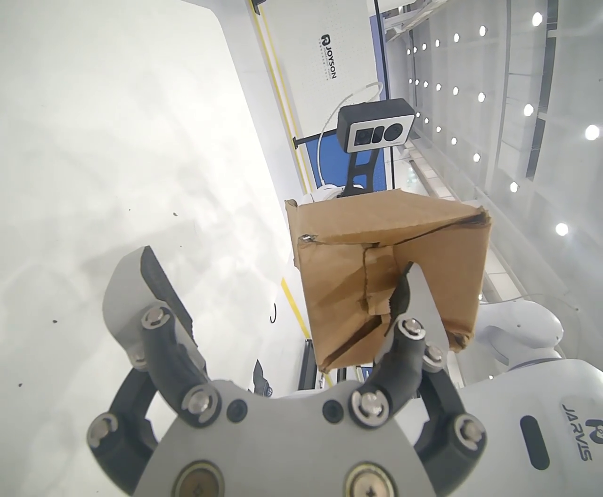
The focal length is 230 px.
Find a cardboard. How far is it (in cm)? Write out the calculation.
Pixel: (352, 245)
Edge pixels: (302, 286), (485, 259)
Apparent span = sqrt((485 - 302)^2 + (286 - 259)^2) = 185 px
True span ≈ 8.5 cm
Distance from the camera = focal length * true span / apparent span = 230 * 8.5 / 185 = 10.6 cm
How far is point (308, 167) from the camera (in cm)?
312.1
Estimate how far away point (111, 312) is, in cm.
7.5
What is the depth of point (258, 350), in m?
0.479
